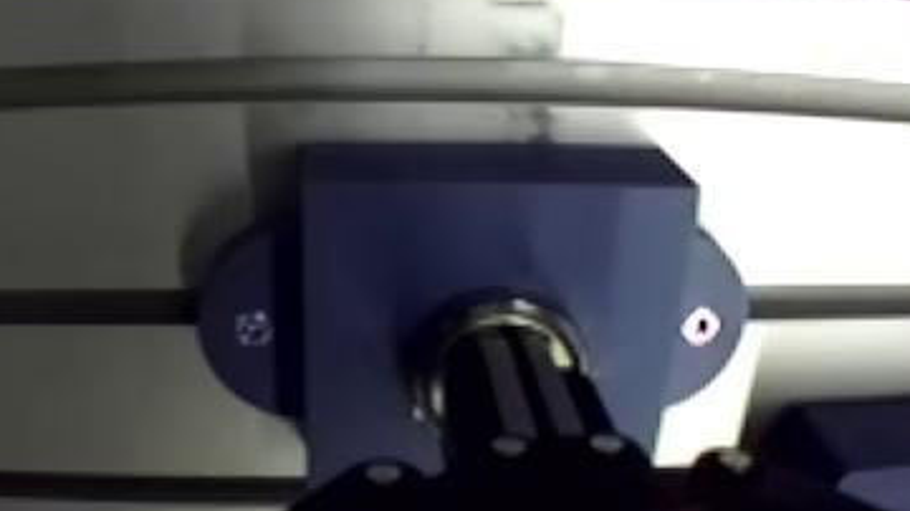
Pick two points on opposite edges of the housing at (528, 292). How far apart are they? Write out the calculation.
True span ≈ 11.5 cm
Endpoints: (198, 325), (737, 272)
Span in the image = sqrt((737 - 198)^2 + (325 - 272)^2) = 542 px
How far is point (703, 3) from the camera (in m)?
0.181
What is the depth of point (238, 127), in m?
0.192
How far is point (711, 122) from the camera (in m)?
0.192
